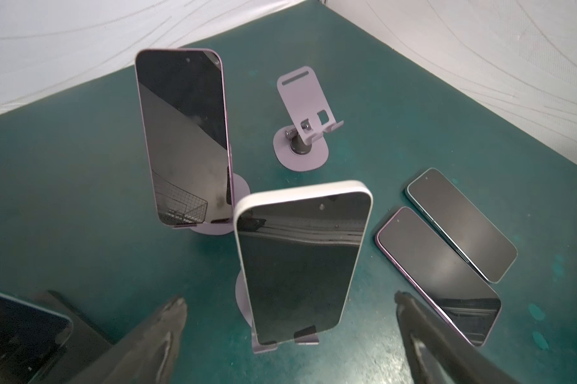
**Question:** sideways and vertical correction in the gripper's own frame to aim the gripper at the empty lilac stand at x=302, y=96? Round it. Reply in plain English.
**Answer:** Move the gripper 2cm to the right and 6cm up.

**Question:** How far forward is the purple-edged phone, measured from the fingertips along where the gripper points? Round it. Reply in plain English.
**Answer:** 13cm from the fingertips.

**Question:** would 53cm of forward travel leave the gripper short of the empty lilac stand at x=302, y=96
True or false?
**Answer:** False

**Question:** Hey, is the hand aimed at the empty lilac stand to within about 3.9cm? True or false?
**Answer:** False

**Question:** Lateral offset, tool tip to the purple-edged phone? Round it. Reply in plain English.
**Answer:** My estimate is 9cm to the left.

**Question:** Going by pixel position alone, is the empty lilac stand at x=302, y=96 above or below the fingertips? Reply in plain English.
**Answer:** The empty lilac stand at x=302, y=96 appears above the fingertips in the photo.

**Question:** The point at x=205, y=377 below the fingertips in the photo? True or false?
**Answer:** True.

